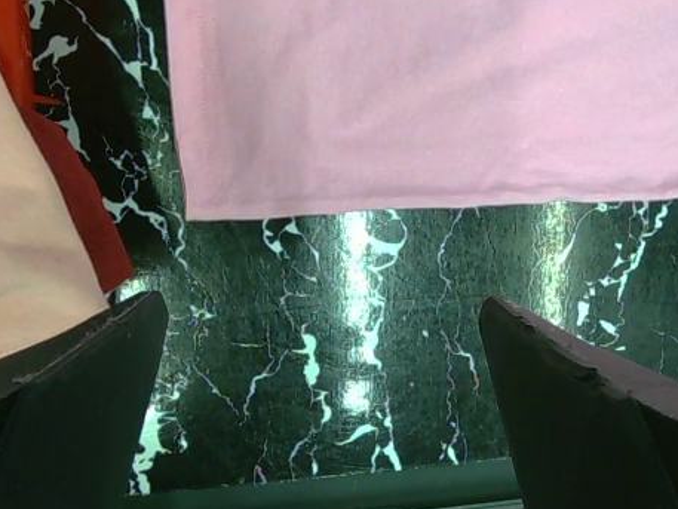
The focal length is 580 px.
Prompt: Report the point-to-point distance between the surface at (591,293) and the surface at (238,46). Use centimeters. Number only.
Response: 23.3

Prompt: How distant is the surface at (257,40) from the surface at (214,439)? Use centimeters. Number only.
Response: 20.5

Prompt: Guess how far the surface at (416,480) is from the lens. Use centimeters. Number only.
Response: 33.8

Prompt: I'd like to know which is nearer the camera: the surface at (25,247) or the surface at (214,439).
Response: surface at (25,247)

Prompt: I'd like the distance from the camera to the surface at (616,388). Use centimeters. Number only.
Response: 8.8

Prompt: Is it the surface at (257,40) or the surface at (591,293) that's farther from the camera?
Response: surface at (591,293)

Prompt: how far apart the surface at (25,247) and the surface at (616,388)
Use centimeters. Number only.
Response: 17.5

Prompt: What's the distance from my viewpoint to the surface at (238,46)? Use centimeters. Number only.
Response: 26.8

